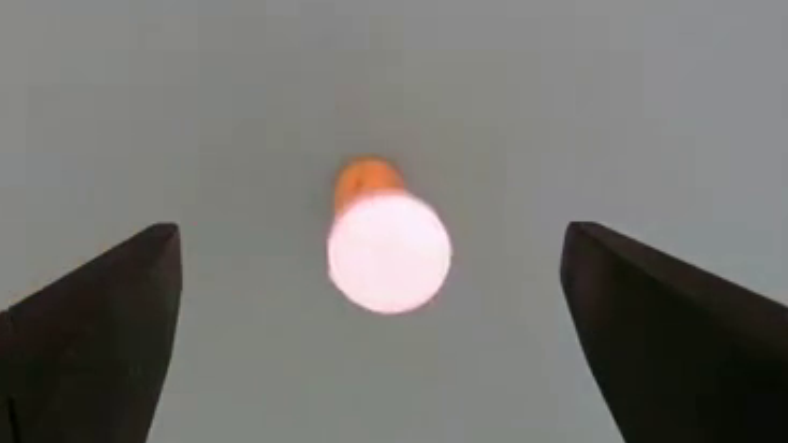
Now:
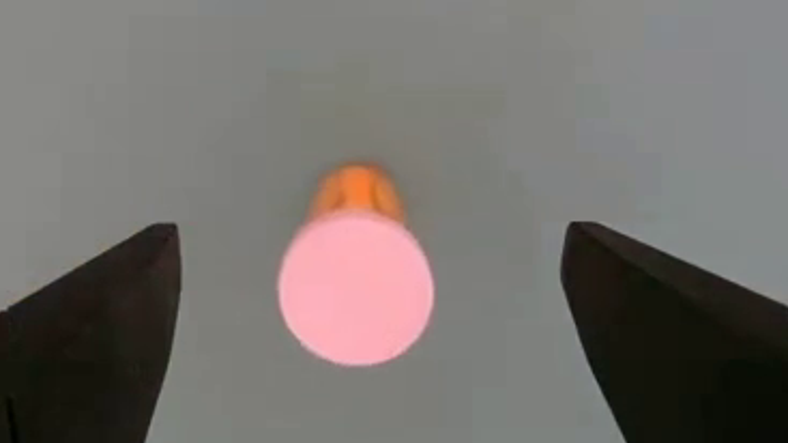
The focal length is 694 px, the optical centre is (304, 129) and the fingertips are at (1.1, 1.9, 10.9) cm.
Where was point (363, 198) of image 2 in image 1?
[381, 184]
